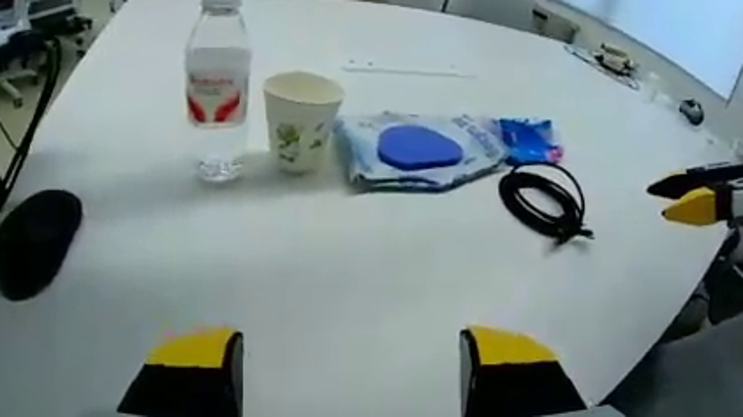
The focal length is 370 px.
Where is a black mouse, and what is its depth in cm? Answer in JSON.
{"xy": [37, 231], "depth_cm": 20.3}
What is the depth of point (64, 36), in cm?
219.5
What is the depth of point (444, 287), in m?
0.276
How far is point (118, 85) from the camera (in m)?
0.437
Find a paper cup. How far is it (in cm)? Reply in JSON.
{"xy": [308, 108], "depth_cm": 30.9}
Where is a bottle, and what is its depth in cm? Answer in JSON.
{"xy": [219, 51], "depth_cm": 25.7}
